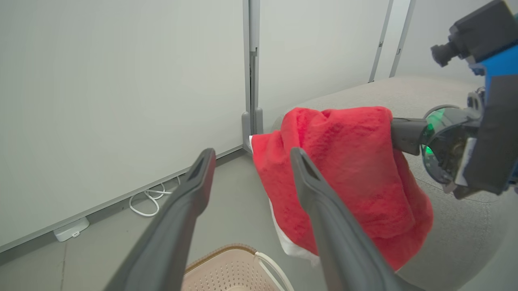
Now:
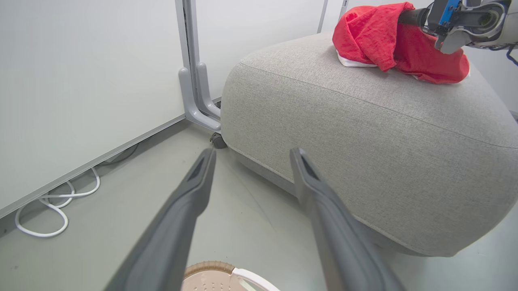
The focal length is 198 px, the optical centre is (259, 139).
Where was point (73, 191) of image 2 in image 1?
[164, 190]
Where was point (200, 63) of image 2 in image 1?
[258, 108]
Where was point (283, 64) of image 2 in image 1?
hidden
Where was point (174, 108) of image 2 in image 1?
[234, 140]
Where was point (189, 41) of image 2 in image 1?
[252, 93]
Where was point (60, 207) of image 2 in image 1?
[155, 199]
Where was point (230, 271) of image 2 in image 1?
[253, 253]
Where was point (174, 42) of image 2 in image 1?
[241, 95]
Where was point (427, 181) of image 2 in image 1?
hidden
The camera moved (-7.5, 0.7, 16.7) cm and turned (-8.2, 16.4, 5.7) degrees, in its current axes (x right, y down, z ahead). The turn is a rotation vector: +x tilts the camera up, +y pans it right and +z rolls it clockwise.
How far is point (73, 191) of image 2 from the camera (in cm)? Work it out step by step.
Match in image 1: (164, 190)
Lens distortion: too large to triangulate
Depth by eye ≈ 51.5 cm
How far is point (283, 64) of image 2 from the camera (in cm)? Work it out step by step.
Match in image 1: hidden, so can't triangulate
Depth by eye ≈ 39.7 cm
